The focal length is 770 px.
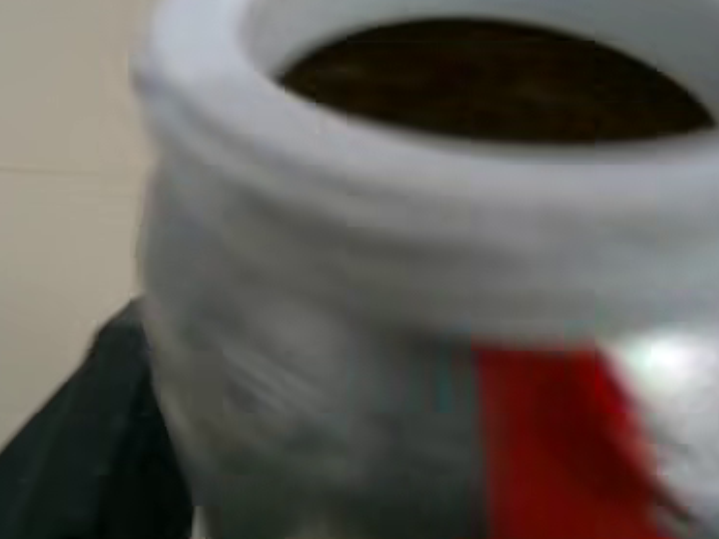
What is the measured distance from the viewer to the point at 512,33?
6.5 cm

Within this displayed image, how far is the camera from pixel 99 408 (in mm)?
65

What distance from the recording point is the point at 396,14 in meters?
0.07

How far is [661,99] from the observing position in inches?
2.52

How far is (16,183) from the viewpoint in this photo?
19.1 centimetres

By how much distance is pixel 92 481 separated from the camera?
0.06 m

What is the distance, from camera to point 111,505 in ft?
0.20

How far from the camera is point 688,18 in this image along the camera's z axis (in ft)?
0.22

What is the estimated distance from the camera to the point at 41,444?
0.205ft
